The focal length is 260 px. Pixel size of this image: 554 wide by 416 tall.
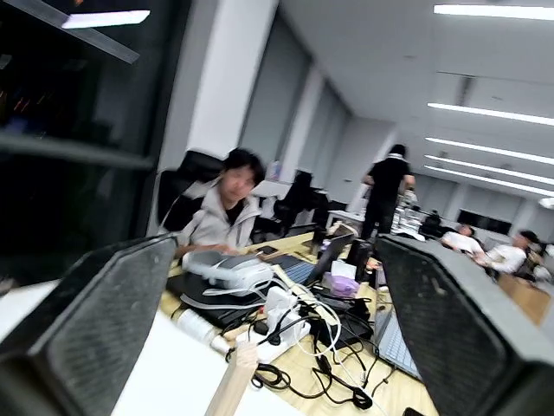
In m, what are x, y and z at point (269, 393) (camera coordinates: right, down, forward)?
(-0.013, 0.324, 0.502)

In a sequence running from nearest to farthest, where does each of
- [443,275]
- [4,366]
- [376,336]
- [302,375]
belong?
[4,366] < [443,275] < [302,375] < [376,336]

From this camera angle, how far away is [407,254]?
78 mm

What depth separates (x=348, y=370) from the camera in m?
0.636

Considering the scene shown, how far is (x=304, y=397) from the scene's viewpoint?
1.733ft

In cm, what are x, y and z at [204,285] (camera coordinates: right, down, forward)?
(-21.8, 19.0, 79.4)

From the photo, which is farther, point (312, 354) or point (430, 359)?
point (312, 354)

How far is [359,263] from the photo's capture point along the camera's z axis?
1178mm

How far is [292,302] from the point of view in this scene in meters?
0.680

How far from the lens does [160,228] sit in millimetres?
1225

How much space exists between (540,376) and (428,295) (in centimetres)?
2.7

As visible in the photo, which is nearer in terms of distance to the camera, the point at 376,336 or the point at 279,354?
the point at 279,354

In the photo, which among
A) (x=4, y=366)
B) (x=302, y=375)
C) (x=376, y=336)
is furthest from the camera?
(x=376, y=336)

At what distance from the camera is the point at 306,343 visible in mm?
696

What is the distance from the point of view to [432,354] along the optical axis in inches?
2.62

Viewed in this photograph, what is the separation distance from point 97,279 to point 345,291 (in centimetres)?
108.6

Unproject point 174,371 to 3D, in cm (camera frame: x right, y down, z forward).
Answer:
(-19.1, 27.8, 49.3)

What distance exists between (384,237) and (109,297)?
8.4cm

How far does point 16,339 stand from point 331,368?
26.55 inches

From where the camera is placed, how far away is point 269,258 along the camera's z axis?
4.150 ft

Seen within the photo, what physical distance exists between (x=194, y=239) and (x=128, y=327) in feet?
4.114

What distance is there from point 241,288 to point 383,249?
27.29 inches
